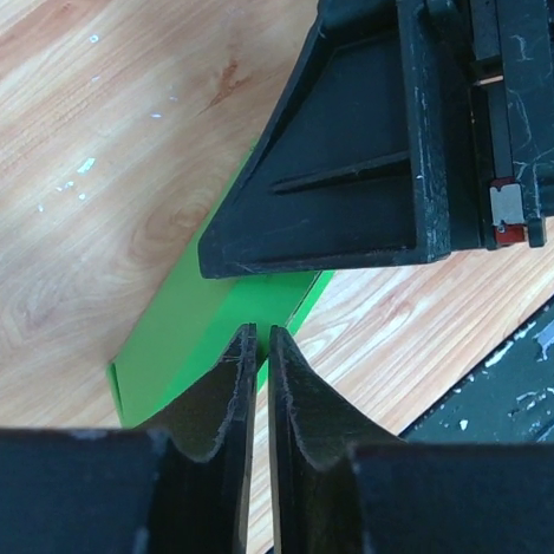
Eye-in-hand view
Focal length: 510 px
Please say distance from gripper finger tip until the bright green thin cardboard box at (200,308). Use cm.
roughly 3.4 centimetres
